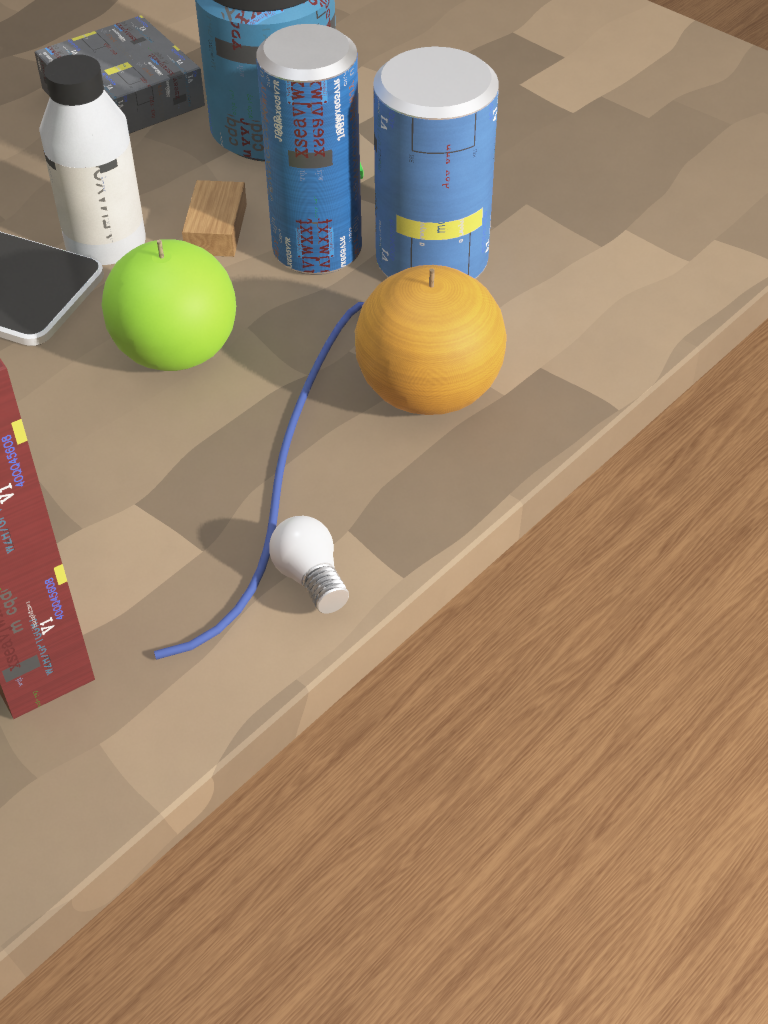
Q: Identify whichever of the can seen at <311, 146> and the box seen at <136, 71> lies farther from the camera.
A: The box.
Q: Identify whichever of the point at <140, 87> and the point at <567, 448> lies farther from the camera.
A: The point at <140, 87>.
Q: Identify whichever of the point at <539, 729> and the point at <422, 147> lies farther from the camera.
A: The point at <539, 729>.
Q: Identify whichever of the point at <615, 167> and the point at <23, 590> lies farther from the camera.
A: The point at <615, 167>.
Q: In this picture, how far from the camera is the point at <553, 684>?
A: 57.7 in.
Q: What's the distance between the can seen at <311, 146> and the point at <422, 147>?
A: 2.4 in.
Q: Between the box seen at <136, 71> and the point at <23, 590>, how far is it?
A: 18.5 in.
